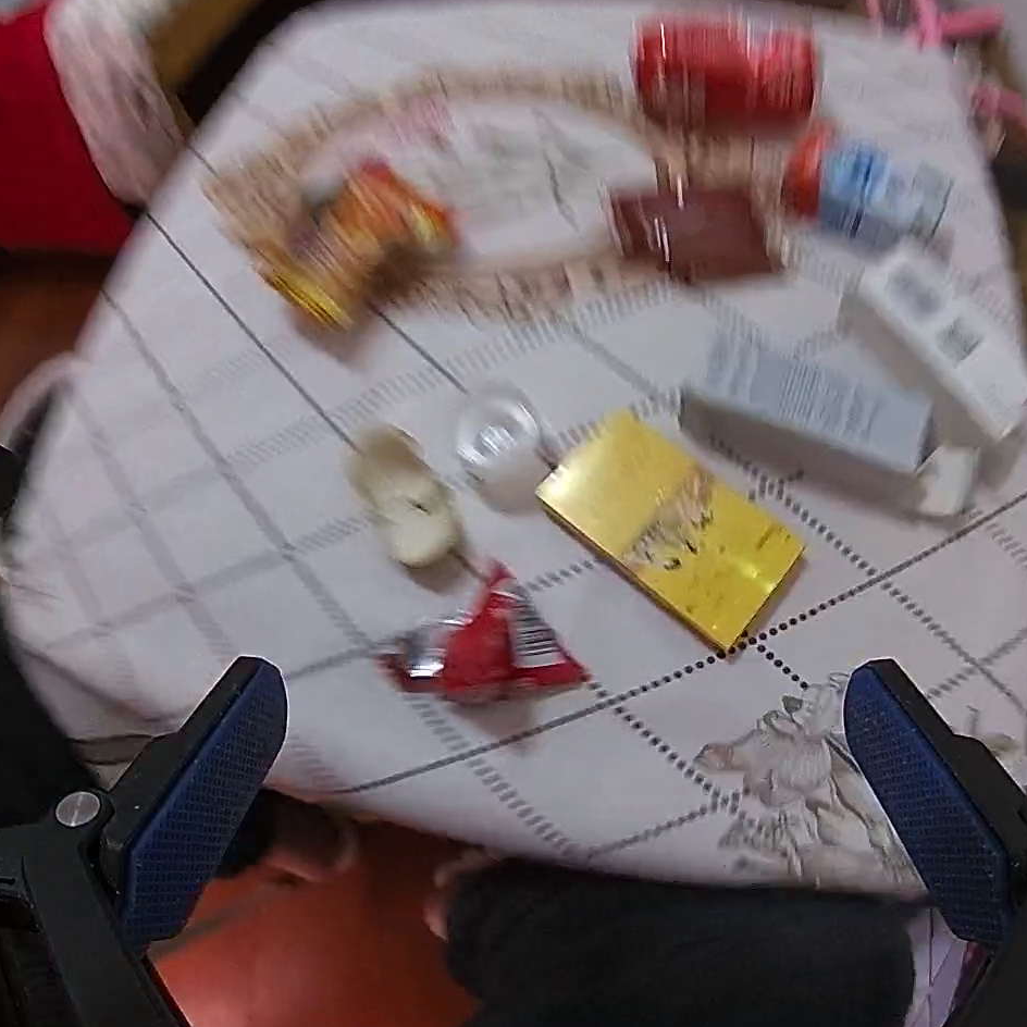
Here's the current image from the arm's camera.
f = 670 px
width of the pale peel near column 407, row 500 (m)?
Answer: about 0.036 metres
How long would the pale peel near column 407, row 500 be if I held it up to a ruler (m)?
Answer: about 0.066 metres
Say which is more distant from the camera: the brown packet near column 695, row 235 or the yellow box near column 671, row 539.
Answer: the brown packet
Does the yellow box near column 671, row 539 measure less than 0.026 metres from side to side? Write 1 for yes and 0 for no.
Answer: 0
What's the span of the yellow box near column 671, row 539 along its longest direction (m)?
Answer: about 0.103 metres
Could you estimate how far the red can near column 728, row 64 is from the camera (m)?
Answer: about 0.319 metres
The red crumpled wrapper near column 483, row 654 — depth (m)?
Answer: about 0.241 metres
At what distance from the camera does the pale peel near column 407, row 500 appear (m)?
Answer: about 0.291 metres
